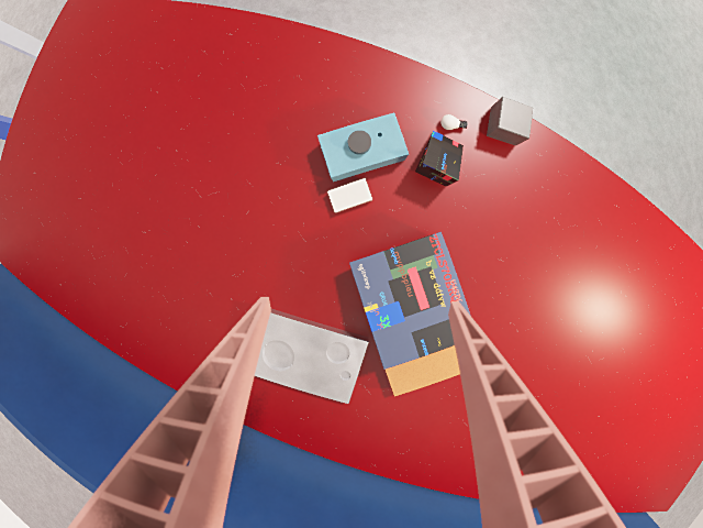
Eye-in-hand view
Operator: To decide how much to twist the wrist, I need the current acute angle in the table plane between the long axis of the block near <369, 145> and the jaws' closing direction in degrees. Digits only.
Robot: 19
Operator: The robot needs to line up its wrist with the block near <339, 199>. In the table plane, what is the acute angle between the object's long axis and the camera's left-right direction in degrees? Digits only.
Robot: 19
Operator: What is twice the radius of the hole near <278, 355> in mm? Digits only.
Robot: 46
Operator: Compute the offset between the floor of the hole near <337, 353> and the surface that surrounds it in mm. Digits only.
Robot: 9
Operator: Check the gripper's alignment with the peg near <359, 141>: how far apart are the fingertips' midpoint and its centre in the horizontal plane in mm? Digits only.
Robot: 135
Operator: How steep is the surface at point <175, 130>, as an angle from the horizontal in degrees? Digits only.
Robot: 0
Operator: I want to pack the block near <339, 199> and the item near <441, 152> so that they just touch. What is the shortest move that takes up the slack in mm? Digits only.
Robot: 68
